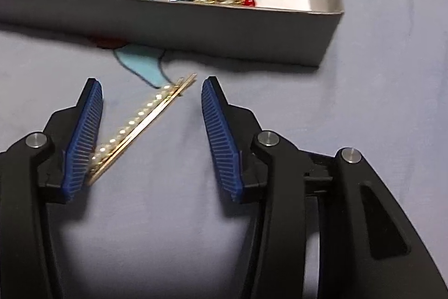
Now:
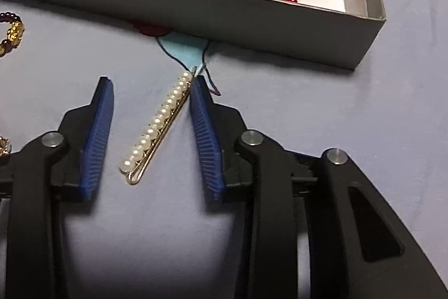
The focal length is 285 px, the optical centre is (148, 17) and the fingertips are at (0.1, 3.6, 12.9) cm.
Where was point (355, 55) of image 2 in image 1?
[316, 52]
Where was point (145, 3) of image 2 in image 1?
[102, 19]
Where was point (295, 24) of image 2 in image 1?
[250, 26]
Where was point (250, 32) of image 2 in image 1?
[202, 39]
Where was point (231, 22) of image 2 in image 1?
[185, 30]
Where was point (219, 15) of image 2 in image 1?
[174, 24]
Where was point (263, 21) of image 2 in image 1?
[217, 27]
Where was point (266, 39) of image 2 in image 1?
[220, 44]
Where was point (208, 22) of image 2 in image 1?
[163, 32]
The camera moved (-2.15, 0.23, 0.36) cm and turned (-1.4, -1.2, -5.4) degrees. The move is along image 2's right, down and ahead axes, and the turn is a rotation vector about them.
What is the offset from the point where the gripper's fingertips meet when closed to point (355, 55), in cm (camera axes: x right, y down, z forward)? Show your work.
In image 1: (316, 52)
Lens distortion: too large to triangulate
Depth ≈ 11.1 cm
Right of the camera ≈ 10.1 cm
Down from the camera ≈ 1.9 cm
From the fingertips = (right, down, depth) − fingertips = (10.1, 1.9, 11.1) − (0.1, 3.6, 12.9) = (10.0, -1.7, -1.8) cm
Between the fingers? no
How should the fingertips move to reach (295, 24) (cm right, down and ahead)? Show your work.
In image 1: (250, 26)
Lens distortion: too large to triangulate
Depth ≈ 11.6 cm
Right of the camera ≈ 6.6 cm
Down from the camera ≈ 0.3 cm
From the fingertips = (right, down, depth) − fingertips = (6.6, 0.3, 11.6) − (0.1, 3.6, 12.9) = (6.5, -3.3, -1.3) cm
Between the fingers? no
